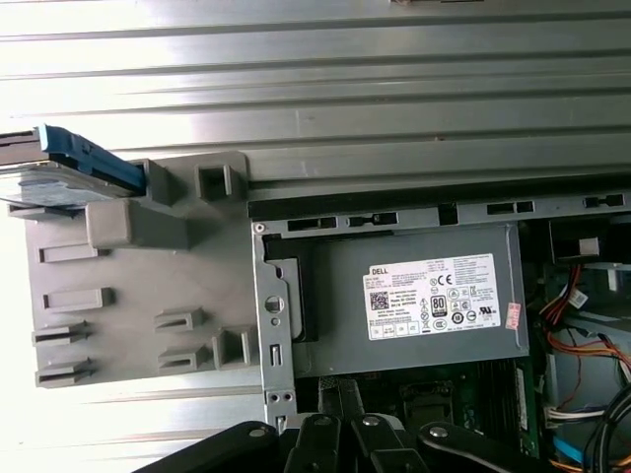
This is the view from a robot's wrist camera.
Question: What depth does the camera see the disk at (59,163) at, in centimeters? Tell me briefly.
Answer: 23.2 cm from the camera.

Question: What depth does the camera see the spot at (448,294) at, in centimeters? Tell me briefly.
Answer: 22.4 cm from the camera.

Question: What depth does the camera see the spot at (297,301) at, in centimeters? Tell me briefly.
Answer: 21.0 cm from the camera.

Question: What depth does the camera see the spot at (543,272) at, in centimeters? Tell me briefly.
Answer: 36.0 cm from the camera.

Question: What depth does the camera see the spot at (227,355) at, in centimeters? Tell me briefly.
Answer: 34.5 cm from the camera.

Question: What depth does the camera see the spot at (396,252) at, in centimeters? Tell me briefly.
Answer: 22.4 cm from the camera.

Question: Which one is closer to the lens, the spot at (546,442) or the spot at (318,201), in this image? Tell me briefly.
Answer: The spot at (318,201) is closer to the camera.

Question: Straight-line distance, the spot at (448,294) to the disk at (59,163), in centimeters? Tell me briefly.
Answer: I get 24.3 cm.

